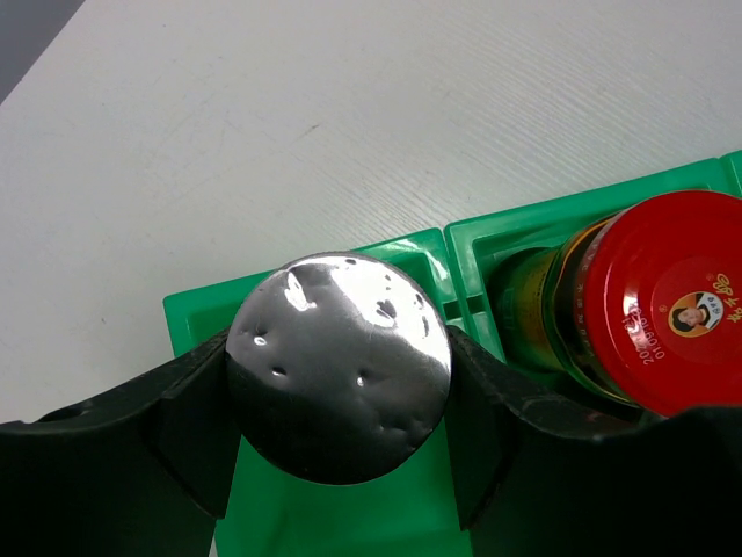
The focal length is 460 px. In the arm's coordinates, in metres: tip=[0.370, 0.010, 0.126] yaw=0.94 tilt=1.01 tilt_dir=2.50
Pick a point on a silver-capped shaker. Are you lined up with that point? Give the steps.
Silver-capped shaker: at (337, 364)
Going straight down, the gripper lands at: (345, 334)
Offset right in the image ≈ -0.001 m
Offset up in the image ≈ -0.007 m
Image right, in the arm's axes = (cos(yaw), sin(yaw)) = (cos(0.94), sin(0.94)) = (0.590, 0.808)
Image up, in the arm's axes = (-sin(yaw), cos(yaw)) = (-0.808, 0.590)
Move = offset right * image right + offset up * image up = -0.001 * (0.590, 0.808) + (-0.007) * (-0.808, 0.590) = (0.005, -0.005) m
New position = tip + move = (0.370, 0.010) + (0.005, -0.005) = (0.375, 0.005) m
Length of the move = sqrt(0.005^2 + (-0.005)^2) = 0.007 m
Lined up (within 0.02 m)? 0.007 < 0.02, so yes
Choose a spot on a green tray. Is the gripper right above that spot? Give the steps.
Green tray: at (197, 313)
Going straight down, the gripper lands at: (345, 334)
Offset right in the image ≈ -0.062 m
Offset up in the image ≈ 0.008 m
Image right, in the arm's axes = (cos(yaw), sin(yaw)) = (cos(0.94), sin(0.94)) = (0.590, 0.808)
Image up, in the arm's axes = (-sin(yaw), cos(yaw)) = (-0.808, 0.590)
Move = offset right * image right + offset up * image up = -0.062 * (0.590, 0.808) + 0.008 * (-0.808, 0.590) = (-0.043, -0.045) m
New position = tip + move = (0.370, 0.010) + (-0.043, -0.045) = (0.327, -0.035) m
Length of the move = sqrt((-0.043)^2 + (-0.045)^2) = 0.062 m
Lined up (within 0.02 m)? 0.062 >= 0.02, so no
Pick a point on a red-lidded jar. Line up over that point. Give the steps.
Red-lidded jar: at (661, 302)
Going straight down, the gripper lands at: (345, 334)
Offset right in the image ≈ 0.087 m
Offset up in the image ≈ 0.009 m
Image right, in the arm's axes = (cos(yaw), sin(yaw)) = (cos(0.94), sin(0.94)) = (0.590, 0.808)
Image up, in the arm's axes = (-sin(yaw), cos(yaw)) = (-0.808, 0.590)
Move = offset right * image right + offset up * image up = 0.087 * (0.590, 0.808) + 0.009 * (-0.808, 0.590) = (0.044, 0.076) m
New position = tip + move = (0.370, 0.010) + (0.044, 0.076) = (0.414, 0.086) m
Length of the move = sqrt(0.044^2 + 0.076^2) = 0.088 m
Already lined up (within 0.02 m)? 0.088 >= 0.02, so no
